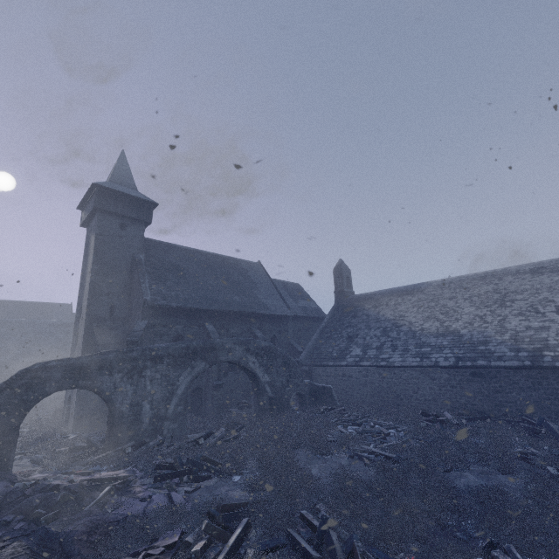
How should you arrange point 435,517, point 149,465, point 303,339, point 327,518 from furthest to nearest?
point 303,339, point 149,465, point 435,517, point 327,518

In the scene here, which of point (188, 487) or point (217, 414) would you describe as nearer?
point (188, 487)

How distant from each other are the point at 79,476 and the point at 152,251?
1504 cm

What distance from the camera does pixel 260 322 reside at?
928 inches

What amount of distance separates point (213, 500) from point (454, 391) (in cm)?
1424

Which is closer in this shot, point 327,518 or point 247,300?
point 327,518

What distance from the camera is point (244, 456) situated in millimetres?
10391

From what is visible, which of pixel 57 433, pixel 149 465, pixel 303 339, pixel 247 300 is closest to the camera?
pixel 149 465

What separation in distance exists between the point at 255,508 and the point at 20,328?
40.2 metres

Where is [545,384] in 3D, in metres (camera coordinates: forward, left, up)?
(13.12, -12.49, -4.94)

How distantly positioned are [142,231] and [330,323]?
17.6 meters

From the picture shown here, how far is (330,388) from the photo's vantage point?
60.5ft

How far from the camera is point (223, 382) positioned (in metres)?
19.9

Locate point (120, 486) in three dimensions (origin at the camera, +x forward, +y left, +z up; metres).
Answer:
(8.35, 4.74, -6.17)

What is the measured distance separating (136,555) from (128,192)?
2066cm

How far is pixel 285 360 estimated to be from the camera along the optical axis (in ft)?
59.9

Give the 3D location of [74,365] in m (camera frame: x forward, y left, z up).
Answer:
(11.28, 8.27, -3.47)

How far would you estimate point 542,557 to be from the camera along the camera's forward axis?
16.9 feet

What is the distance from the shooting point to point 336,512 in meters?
6.62

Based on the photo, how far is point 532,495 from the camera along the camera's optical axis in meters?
7.12

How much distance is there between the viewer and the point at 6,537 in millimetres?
5582

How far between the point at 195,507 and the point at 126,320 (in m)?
14.2

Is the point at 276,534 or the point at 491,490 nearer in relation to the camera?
the point at 276,534
